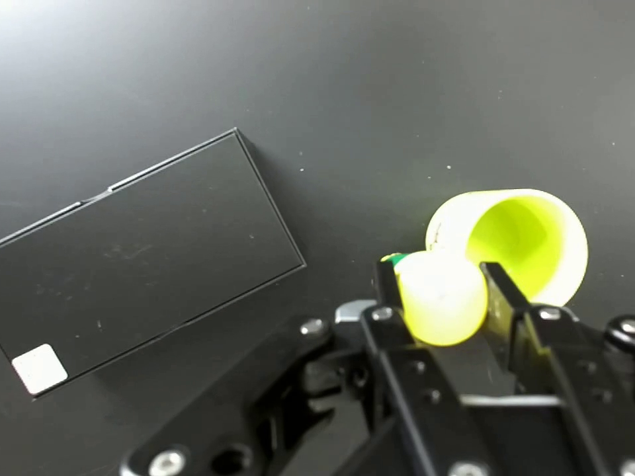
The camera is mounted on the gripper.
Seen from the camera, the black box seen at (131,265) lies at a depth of 32.2 centimetres.
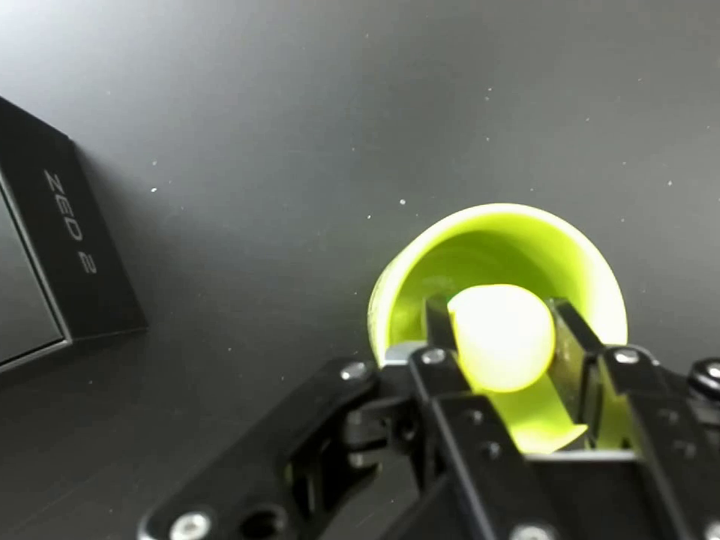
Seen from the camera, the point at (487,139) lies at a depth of 28.3 centimetres.
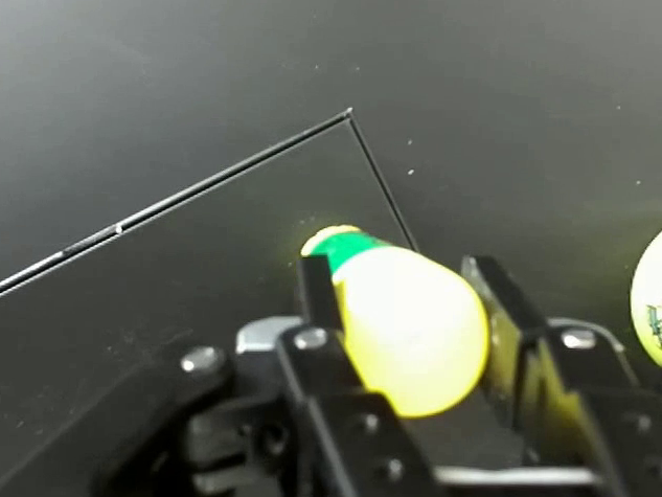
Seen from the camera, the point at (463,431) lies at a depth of 36.4 centimetres.
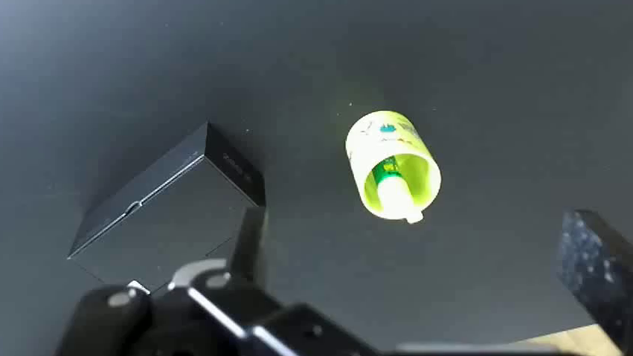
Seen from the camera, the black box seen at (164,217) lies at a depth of 58.0 centimetres.
